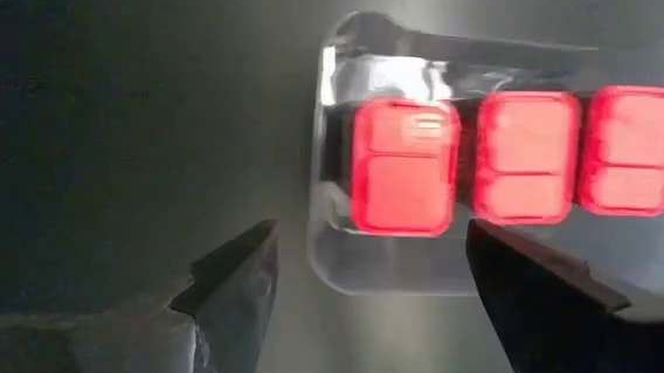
the red tops depth (from camera) ... 17.7 centimetres
width across the red tops ... 5.0 centimetres
